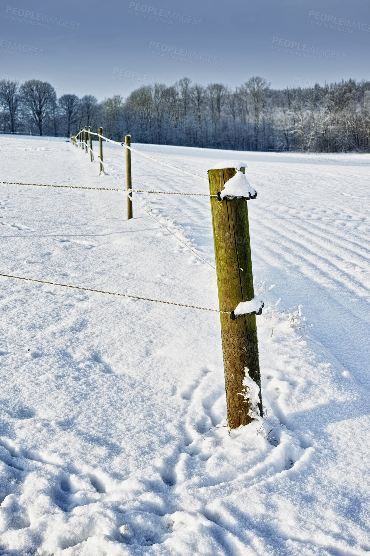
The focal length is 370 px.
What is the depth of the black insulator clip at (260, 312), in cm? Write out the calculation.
Endpoints: (230, 316), (264, 306)
Physical size: about 17.9 cm
Size in pixels = sqrt((264 - 230)^2 + (316 - 306)^2) = 35 px
Depth = focal length * physical size / size in pixels = 370 * 17.9 / 35 = 189.2 cm
